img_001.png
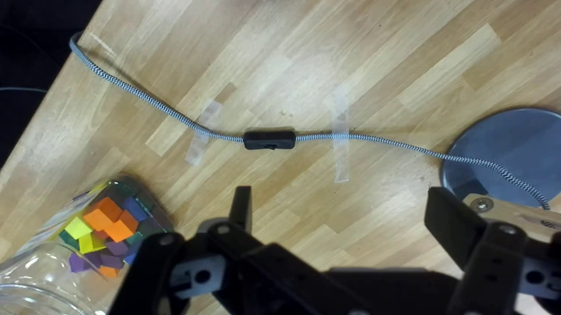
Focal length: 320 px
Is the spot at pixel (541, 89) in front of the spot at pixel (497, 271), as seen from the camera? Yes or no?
no
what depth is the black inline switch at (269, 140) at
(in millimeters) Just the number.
358
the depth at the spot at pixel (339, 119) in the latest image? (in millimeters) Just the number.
360
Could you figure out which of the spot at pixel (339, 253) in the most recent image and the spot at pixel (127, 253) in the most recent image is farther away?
spot at pixel (339, 253) in the most recent image
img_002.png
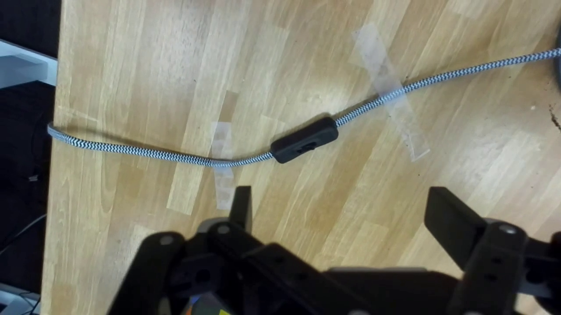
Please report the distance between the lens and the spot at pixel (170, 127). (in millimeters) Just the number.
284
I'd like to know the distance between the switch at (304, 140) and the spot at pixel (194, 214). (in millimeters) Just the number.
139
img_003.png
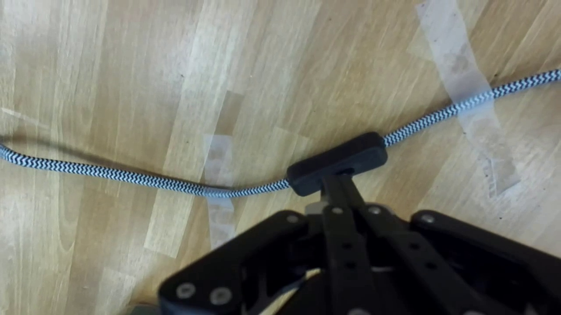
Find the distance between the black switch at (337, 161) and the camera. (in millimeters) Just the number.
177
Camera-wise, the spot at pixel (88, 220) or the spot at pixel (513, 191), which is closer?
spot at pixel (513, 191)
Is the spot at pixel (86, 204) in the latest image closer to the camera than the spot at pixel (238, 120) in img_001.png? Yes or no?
yes
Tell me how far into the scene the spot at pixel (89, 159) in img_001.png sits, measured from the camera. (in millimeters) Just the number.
410
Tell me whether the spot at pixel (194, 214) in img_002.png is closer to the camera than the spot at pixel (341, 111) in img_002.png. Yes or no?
no
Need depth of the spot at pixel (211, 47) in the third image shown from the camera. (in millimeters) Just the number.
177
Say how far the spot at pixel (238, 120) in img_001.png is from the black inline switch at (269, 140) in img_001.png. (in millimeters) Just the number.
44
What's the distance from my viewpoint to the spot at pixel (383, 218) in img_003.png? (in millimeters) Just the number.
123
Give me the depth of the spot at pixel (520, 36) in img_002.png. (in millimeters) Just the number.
243
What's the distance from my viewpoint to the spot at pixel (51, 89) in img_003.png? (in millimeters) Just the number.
196
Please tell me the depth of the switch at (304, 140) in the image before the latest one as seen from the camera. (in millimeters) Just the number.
263
